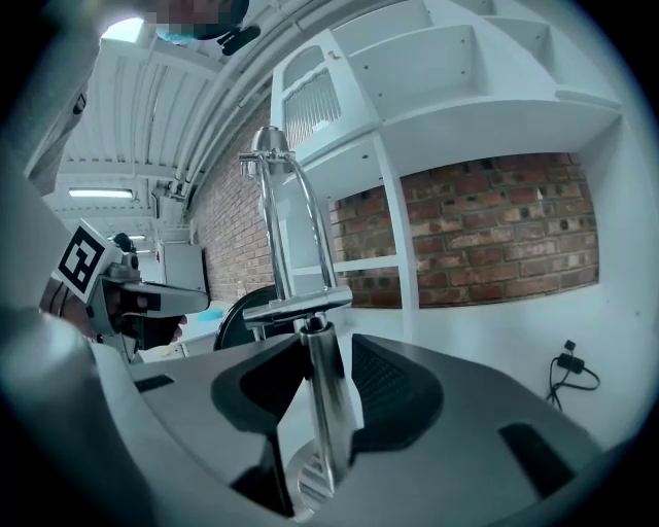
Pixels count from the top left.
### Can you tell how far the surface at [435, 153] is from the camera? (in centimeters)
~30.7 cm

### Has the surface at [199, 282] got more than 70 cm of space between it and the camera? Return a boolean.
true

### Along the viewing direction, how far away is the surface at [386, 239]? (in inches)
~21.2 in

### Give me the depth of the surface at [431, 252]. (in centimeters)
~45.8 cm

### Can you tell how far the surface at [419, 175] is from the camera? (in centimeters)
~44.8 cm

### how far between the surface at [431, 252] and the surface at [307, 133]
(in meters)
~0.503 m

